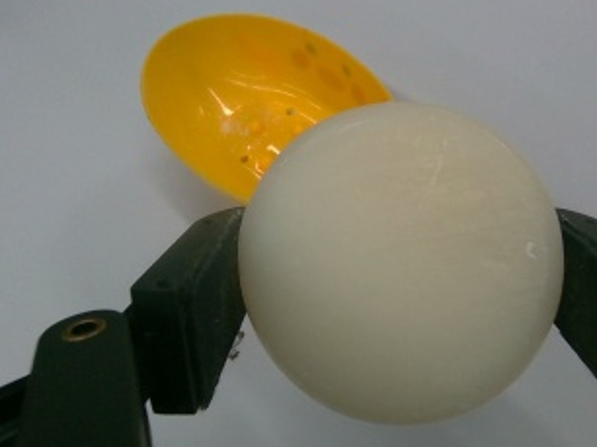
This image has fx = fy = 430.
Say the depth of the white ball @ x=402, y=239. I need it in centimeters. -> 7.8 centimeters
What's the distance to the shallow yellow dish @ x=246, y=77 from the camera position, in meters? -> 0.194 meters
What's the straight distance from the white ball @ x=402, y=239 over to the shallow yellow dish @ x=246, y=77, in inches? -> 5.8 inches
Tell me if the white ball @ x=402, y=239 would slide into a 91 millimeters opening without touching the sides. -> yes
